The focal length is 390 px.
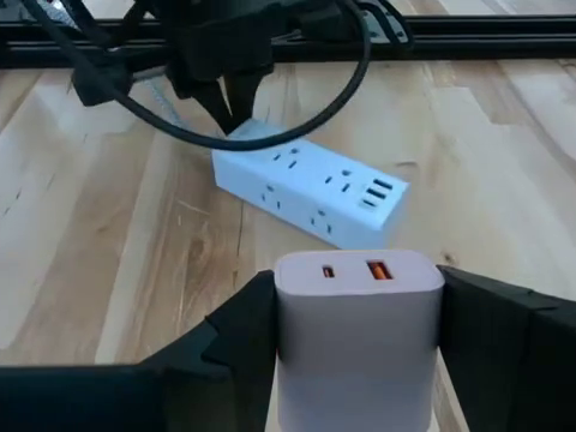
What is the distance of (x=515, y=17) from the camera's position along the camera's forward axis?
18.29 inches

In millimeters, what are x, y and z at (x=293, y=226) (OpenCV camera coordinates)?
(4, 7, 275)

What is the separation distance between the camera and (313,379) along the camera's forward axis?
0.297 feet

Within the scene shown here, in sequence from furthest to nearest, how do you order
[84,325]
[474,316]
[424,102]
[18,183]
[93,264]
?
[424,102] > [18,183] > [93,264] > [84,325] > [474,316]

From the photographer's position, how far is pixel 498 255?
0.839 feet

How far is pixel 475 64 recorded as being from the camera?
426mm

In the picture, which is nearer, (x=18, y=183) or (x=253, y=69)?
(x=253, y=69)

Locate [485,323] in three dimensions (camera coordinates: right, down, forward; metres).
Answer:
(0.039, 0.021, 0.074)

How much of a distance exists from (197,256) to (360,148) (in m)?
0.165

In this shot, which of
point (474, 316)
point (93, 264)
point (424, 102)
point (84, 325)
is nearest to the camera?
point (474, 316)

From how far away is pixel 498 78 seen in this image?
406mm

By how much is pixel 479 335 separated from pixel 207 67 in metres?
0.219

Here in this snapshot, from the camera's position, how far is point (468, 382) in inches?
3.16

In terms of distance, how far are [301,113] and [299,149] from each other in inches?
4.20

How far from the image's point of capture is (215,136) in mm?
344

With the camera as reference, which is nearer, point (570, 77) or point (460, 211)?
point (460, 211)

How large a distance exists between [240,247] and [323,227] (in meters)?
0.058

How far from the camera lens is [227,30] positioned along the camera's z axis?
220 millimetres

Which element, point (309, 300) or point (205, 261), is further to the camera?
point (205, 261)

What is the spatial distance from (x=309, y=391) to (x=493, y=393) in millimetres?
40

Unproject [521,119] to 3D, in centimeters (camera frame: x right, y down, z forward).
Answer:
(22.3, -9.2, 35.7)

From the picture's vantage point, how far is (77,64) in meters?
0.231

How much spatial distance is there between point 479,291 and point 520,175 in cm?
27.9
